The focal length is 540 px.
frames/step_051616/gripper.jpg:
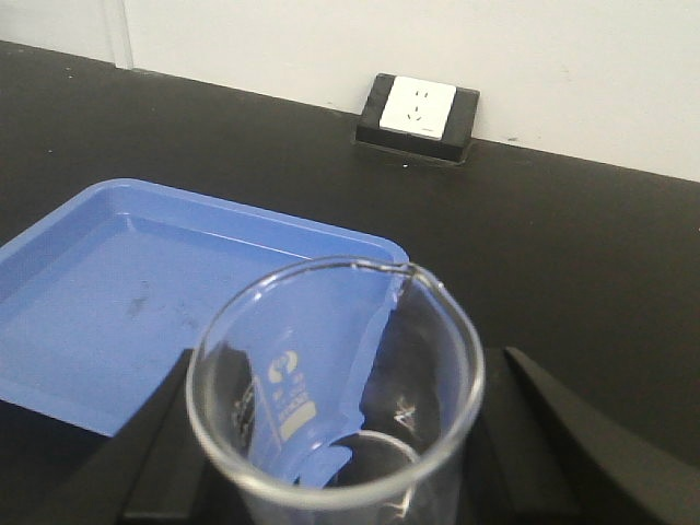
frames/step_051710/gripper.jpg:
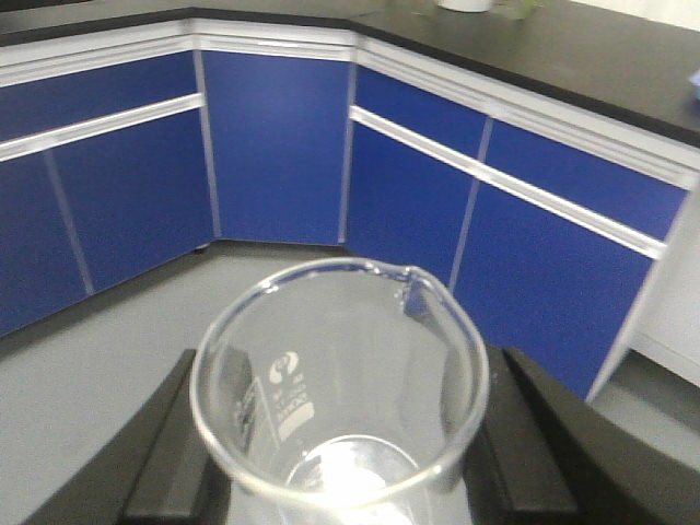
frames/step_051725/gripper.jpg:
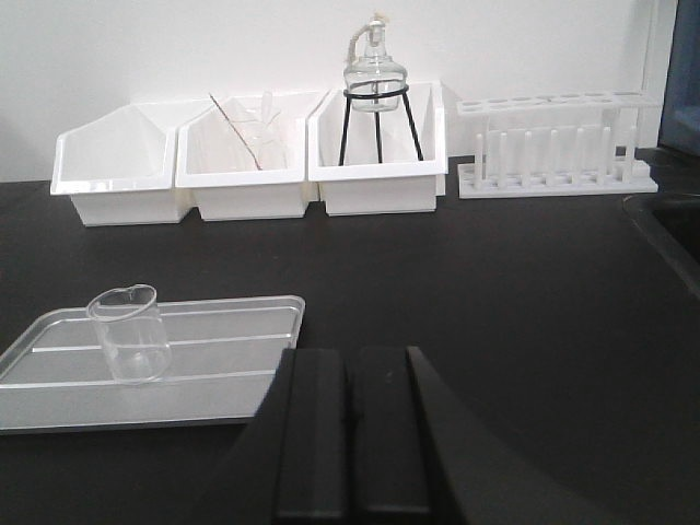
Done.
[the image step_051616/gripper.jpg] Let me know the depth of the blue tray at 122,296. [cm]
45.8 centimetres
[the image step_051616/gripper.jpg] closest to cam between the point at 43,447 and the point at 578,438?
The point at 578,438
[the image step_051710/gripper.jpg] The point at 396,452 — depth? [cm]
12.5 centimetres
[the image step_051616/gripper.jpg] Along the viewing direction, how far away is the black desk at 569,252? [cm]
56.5 centimetres
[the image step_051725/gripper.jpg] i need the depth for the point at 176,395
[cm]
37.5 centimetres
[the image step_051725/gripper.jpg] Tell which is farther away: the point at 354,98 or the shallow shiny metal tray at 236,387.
The point at 354,98
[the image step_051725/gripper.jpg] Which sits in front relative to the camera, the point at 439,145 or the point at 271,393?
The point at 271,393
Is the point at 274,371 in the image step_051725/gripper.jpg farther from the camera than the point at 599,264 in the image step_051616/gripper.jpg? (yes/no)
No
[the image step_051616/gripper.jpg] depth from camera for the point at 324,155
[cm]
70.2 centimetres
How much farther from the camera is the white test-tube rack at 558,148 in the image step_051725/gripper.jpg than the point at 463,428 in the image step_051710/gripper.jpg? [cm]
55.8 centimetres
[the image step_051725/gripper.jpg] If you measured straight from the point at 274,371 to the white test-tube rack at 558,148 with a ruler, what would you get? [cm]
44.9 centimetres
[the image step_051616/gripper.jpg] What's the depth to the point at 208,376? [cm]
9.9 centimetres
